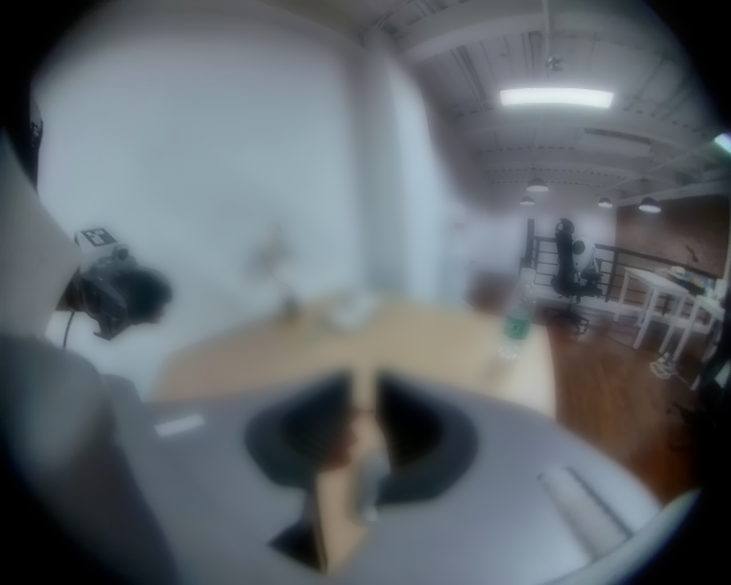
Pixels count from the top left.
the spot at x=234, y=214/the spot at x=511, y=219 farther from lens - the spot at x=511, y=219
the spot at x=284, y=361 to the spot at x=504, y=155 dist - 5.30 meters
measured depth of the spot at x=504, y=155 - 2.75 meters
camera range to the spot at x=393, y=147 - 0.91 meters
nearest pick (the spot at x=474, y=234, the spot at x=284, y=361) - the spot at x=284, y=361
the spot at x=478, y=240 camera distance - 3.87 meters
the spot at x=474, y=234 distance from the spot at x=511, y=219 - 1.51 meters
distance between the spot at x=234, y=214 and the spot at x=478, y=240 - 4.82 meters
